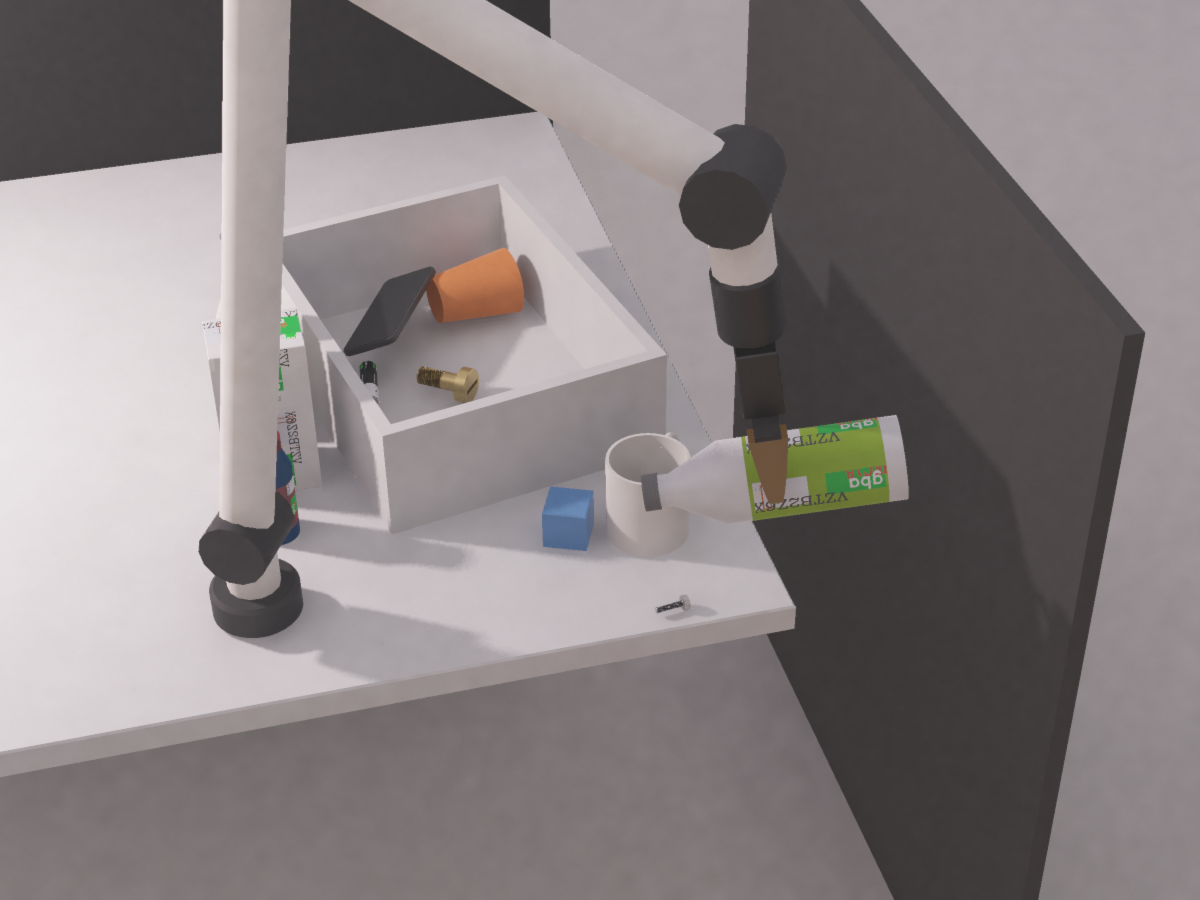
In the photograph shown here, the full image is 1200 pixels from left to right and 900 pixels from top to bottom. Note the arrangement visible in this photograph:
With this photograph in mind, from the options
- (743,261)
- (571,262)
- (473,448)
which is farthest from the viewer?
(571,262)

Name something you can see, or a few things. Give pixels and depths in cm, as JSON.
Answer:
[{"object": "mug", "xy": [627, 495], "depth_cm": 185.3}, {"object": "cup", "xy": [477, 289], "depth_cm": 216.6}]

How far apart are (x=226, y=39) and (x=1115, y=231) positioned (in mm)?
2862

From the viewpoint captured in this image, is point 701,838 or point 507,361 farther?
point 701,838

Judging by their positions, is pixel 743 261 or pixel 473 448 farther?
pixel 473 448

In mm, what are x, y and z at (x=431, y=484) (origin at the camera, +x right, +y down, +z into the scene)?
(-163, 33, 1910)

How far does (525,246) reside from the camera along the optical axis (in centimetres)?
220.0

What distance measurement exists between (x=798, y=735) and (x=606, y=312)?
1055 mm

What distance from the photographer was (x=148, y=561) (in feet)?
6.216

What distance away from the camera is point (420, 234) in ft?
7.270

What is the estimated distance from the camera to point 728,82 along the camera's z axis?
4529 mm

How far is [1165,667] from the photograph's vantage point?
2.985 meters

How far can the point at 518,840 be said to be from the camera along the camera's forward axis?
8.945 feet

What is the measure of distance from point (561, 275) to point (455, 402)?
180mm

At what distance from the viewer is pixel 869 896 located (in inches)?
104.01

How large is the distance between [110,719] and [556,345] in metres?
0.684

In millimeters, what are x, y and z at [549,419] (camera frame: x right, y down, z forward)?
(-49, -30, 1931)

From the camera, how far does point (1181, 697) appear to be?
2934mm
